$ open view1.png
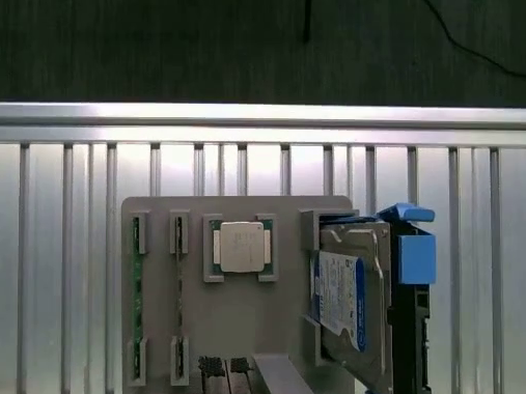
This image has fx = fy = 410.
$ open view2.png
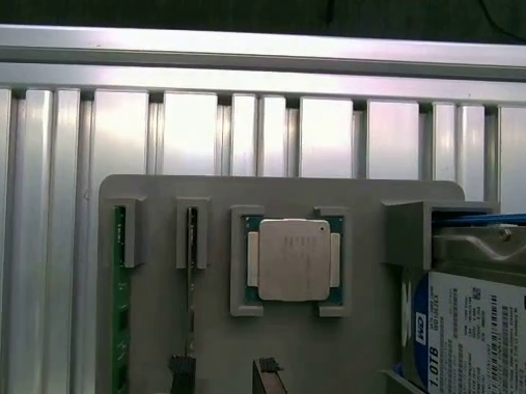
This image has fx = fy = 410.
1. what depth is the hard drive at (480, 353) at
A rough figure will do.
16 cm.
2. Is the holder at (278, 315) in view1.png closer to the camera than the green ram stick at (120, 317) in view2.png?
No.
